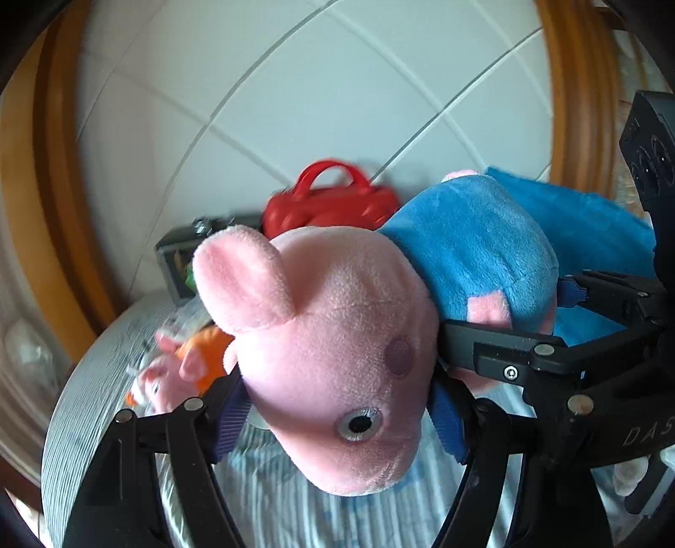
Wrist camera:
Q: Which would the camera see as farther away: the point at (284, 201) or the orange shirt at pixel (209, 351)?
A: The point at (284, 201)
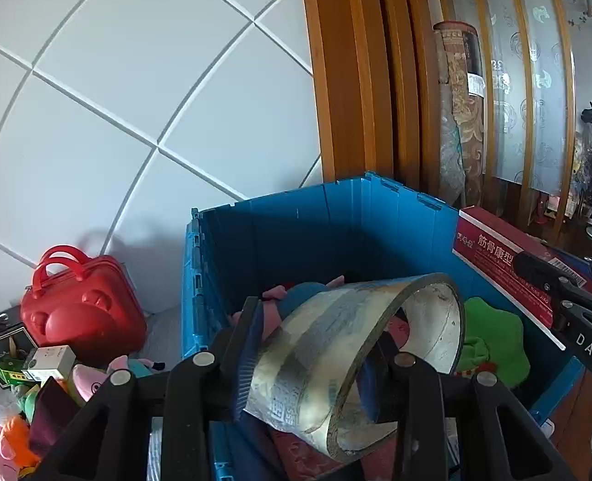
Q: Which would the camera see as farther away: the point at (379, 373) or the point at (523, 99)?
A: The point at (523, 99)
